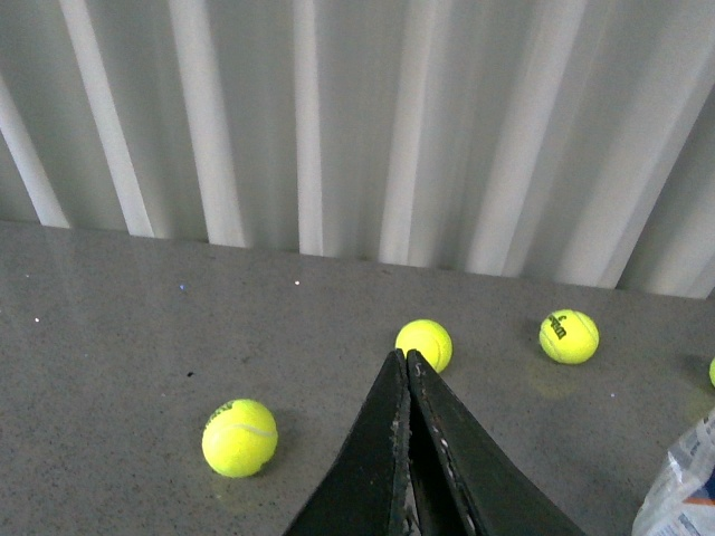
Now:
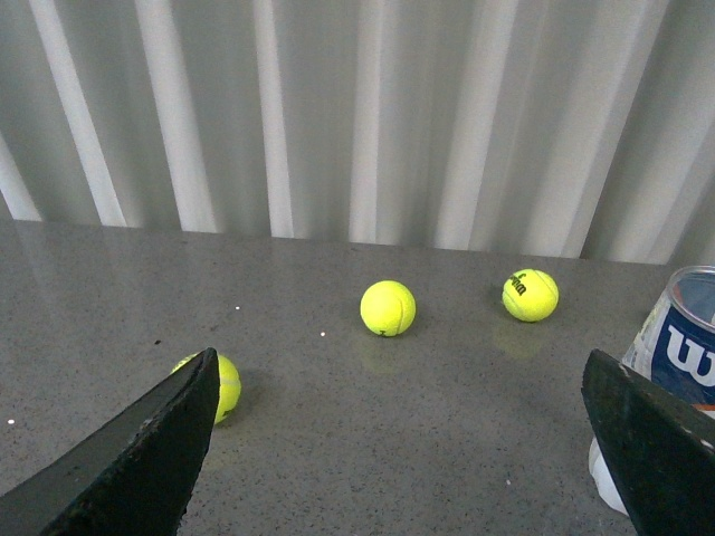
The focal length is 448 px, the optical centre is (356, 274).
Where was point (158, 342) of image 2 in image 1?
[190, 374]
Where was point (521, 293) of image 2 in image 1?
[560, 336]
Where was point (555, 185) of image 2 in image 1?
[597, 216]
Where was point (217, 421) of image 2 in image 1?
[253, 473]
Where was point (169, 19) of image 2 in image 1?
[206, 35]
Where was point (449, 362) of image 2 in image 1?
[485, 408]
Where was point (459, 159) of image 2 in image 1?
[499, 186]
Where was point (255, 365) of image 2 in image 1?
[288, 405]
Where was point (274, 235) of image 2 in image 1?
[303, 252]
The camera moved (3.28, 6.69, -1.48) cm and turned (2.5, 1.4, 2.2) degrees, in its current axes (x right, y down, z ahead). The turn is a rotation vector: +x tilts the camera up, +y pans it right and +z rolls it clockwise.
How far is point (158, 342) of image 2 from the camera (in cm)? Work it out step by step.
In image 1: (190, 374)
Lens distortion: small
Corrected for the turn = (190, 374) rotated by (-2.5, -1.4, -2.2) degrees = (180, 402)
Parallax in y = 402 - 342 = 60 px
Pixels from centre = 402 - 274 = 128 px
Depth = (focal length * move down - pixels from centre * move ahead) / parallax = (448 * 6.69 - 128 * (-1.48)) / 60 = (2997.12 - (-189.44)) / 60 = 3186.56 / 60 = 53.1 cm
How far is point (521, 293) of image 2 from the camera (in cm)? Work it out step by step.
In image 1: (560, 336)
Lens distortion: small
Corrected for the turn = (560, 336) rotated by (-2.5, -1.4, -2.2) degrees = (551, 348)
Parallax in y = 348 - 293 = 55 px
Pixels from centre = 348 - 274 = 74 px
Depth = (focal length * move down - pixels from centre * move ahead) / parallax = (448 * 6.69 - 74 * (-1.48)) / 55 = (2997.12 - (-109.52)) / 55 = 3106.64 / 55 = 56.5 cm
